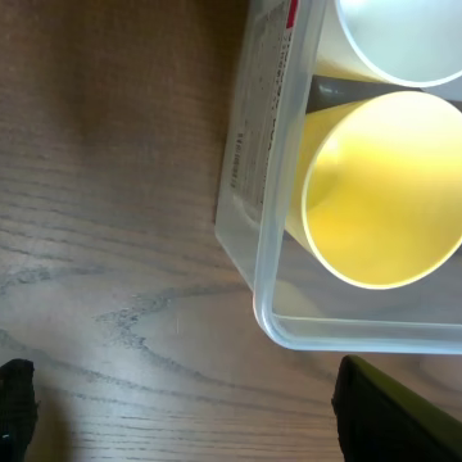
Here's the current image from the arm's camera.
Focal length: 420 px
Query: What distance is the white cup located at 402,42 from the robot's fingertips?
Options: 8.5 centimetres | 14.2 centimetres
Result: 14.2 centimetres
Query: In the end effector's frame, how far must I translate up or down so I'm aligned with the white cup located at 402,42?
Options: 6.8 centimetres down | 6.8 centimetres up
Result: 6.8 centimetres up
